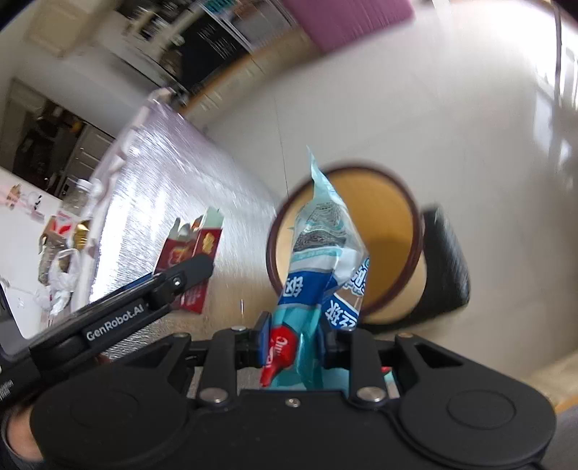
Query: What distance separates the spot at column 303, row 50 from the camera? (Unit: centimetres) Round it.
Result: ~155cm
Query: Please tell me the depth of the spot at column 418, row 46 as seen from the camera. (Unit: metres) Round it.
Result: ~1.09m
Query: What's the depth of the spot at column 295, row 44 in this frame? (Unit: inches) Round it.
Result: ~59in
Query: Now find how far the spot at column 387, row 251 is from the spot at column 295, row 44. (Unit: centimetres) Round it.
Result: ~178cm
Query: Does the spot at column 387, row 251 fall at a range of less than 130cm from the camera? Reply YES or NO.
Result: YES
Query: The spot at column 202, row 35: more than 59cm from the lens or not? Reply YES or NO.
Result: YES
